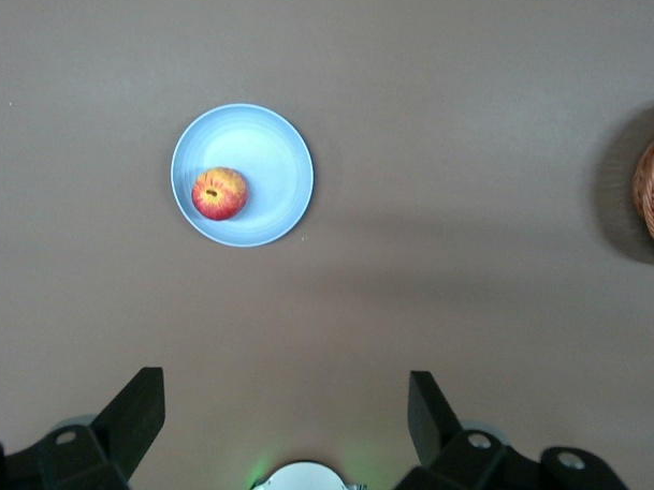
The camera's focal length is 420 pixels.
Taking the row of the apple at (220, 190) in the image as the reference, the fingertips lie below it.
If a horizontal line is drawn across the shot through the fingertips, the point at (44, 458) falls below it.
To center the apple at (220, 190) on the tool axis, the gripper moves 114 millimetres left and 90 millimetres up.
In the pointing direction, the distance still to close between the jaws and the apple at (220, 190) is 396 millimetres.
